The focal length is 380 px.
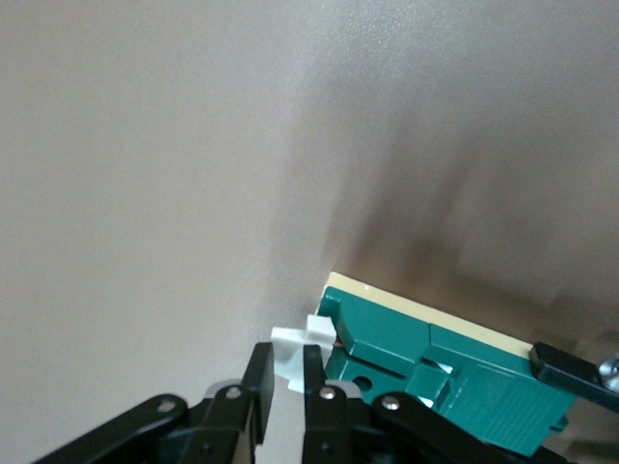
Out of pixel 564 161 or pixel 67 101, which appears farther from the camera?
pixel 67 101

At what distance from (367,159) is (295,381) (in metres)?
0.104

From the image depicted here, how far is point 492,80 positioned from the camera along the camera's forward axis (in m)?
0.150

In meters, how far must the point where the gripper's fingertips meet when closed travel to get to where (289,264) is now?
0.055

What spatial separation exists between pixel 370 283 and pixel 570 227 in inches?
3.64

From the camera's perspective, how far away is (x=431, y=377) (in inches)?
6.55

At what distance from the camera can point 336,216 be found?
0.184 metres

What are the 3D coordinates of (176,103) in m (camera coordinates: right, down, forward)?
(-0.066, -0.064, 0.182)

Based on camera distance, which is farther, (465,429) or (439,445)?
(465,429)

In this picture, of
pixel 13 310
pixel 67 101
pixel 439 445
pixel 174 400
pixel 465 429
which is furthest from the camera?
pixel 13 310

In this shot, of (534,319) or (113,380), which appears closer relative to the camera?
(534,319)

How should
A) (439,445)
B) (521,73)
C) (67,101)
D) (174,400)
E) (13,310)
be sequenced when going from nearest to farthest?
1. (439,445)
2. (174,400)
3. (521,73)
4. (67,101)
5. (13,310)

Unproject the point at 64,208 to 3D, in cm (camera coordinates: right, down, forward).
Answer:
(-14.6, -1.5, 21.9)

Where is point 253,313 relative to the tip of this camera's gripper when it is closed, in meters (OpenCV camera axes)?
(-0.022, -0.014, 0.050)

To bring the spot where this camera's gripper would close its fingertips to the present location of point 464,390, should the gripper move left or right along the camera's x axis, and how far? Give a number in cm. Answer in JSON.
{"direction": "right", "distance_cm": 7.9}

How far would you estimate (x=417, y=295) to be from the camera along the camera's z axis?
18.9 centimetres

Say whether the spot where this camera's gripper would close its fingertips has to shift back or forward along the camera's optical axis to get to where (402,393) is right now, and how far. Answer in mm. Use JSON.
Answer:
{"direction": "back", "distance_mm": 48}

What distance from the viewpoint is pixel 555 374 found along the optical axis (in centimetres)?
15.3

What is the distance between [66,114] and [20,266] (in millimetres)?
113

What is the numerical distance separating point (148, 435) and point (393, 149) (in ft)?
0.459

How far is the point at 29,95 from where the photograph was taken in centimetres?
19.9

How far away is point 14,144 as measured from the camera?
212 mm

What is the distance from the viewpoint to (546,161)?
0.156m

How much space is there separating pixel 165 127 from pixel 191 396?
0.571 ft

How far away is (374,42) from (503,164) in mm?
76

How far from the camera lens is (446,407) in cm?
17.0

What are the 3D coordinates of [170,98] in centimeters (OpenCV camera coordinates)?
(-6.9, -6.6, 18.2)
